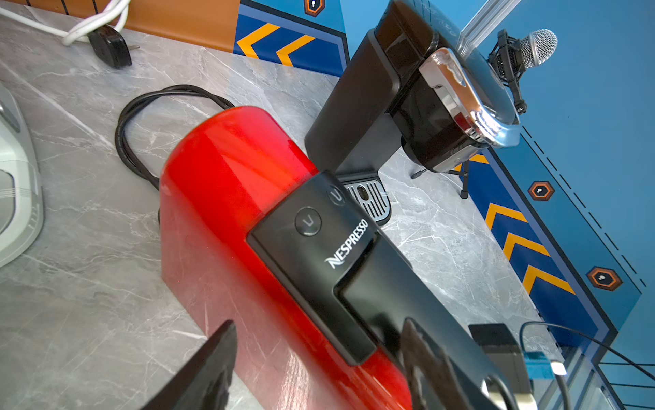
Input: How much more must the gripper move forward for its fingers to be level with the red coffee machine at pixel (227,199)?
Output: approx. 0.033 m
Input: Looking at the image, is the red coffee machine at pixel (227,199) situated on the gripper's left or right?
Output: left
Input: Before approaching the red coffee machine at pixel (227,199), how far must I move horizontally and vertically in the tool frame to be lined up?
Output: 0.043 m to the left, then 0.041 m up
